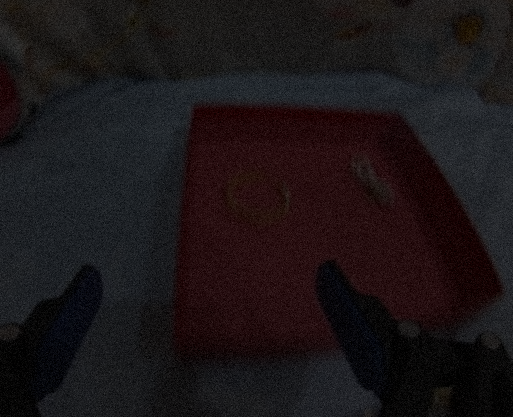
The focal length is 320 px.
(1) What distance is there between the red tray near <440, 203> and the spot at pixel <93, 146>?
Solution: Close to 36.0 cm.
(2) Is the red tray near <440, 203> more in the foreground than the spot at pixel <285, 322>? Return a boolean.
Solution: false
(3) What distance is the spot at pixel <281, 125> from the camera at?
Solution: Close to 33.7 cm.
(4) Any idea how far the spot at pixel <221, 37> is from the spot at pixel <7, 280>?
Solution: ~37.7 cm
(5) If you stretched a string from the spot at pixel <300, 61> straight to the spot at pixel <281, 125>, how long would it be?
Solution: My estimate is 15.0 cm.
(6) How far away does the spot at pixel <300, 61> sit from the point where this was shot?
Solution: Its depth is about 42.0 cm.
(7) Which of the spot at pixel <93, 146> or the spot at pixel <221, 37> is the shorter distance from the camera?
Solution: Should be the spot at pixel <93, 146>.
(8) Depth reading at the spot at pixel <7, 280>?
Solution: 19.9 cm.
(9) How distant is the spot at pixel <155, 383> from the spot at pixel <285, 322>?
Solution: That's roughly 9.9 cm.
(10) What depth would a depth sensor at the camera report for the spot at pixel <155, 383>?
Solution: Maybe 17.5 cm.
